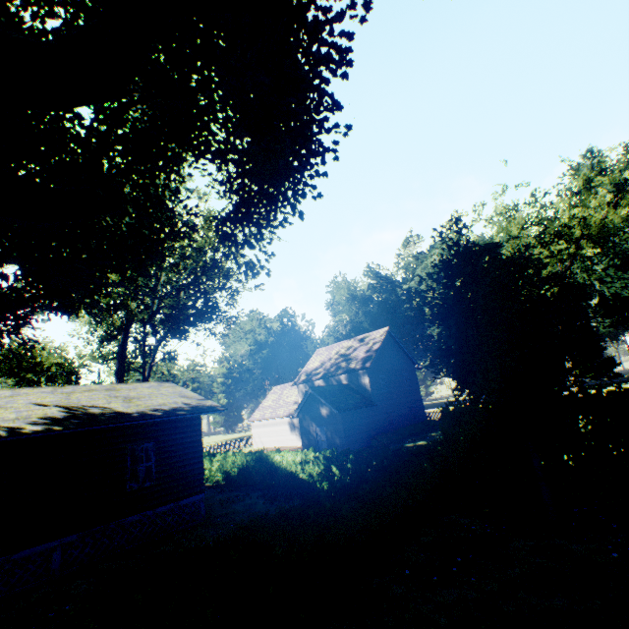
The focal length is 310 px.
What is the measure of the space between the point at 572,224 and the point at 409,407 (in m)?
22.5

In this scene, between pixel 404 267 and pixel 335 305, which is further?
pixel 335 305

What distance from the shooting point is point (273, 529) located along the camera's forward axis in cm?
657

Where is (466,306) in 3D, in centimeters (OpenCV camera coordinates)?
(491, -27, 1016)

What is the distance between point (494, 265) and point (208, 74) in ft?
41.3

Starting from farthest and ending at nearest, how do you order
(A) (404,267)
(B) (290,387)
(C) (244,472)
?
(A) (404,267) → (B) (290,387) → (C) (244,472)

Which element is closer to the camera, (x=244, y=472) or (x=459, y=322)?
(x=459, y=322)

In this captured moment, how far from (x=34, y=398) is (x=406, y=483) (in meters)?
15.0

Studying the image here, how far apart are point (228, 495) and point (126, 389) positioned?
7977 mm

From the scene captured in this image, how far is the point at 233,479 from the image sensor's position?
65.7ft

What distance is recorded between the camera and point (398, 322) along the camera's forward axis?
244 ft

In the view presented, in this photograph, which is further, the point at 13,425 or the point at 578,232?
the point at 578,232

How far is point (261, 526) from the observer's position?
6.52 m

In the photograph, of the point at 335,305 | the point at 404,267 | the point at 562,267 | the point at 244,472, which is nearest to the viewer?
the point at 244,472

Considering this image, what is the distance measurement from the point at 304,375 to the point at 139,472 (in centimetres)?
2111

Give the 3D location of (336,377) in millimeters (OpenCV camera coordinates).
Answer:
(2353, 6746, 33469)

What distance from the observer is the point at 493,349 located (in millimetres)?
8617

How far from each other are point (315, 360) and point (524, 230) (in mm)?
25776

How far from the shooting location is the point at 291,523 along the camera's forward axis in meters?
6.75

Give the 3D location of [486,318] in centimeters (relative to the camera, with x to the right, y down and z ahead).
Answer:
(533, 14, 977)

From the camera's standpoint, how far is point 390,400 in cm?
3241

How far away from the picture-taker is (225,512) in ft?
46.9

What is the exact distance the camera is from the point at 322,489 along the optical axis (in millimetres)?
8305
